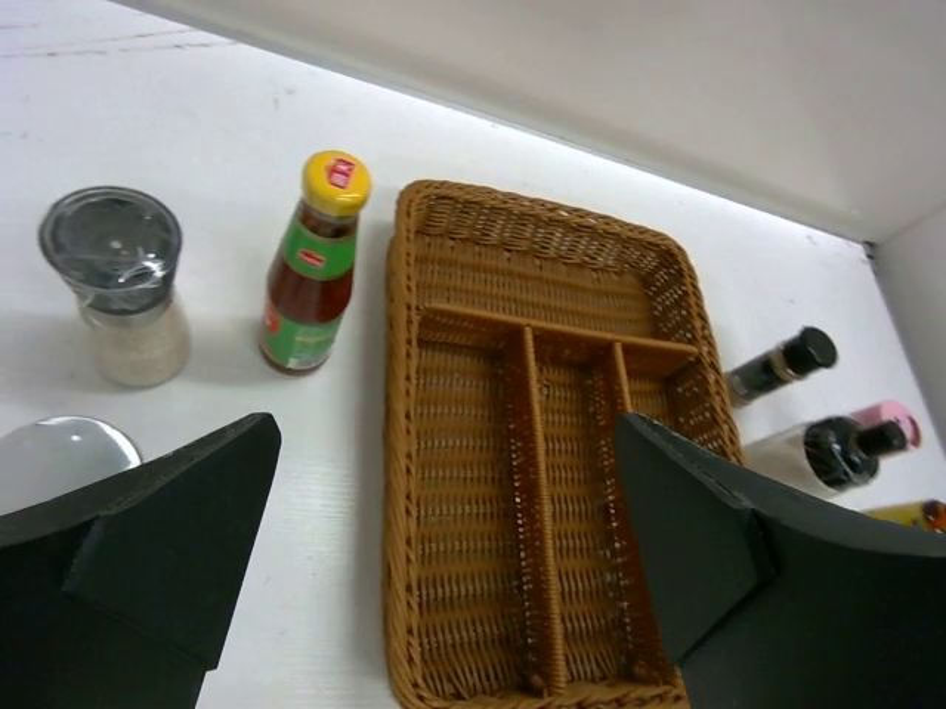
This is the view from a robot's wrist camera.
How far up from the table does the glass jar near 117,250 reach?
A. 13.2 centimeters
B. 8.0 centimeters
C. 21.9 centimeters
A.
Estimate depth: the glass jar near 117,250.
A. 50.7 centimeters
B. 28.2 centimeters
B.
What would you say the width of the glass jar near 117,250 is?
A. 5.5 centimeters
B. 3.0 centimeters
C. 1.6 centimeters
A.
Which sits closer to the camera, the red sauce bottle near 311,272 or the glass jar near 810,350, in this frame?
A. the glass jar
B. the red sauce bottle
B.
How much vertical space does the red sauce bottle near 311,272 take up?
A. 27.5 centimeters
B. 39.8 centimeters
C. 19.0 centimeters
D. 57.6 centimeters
C.
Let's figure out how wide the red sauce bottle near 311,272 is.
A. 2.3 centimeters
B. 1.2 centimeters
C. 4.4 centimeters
C.
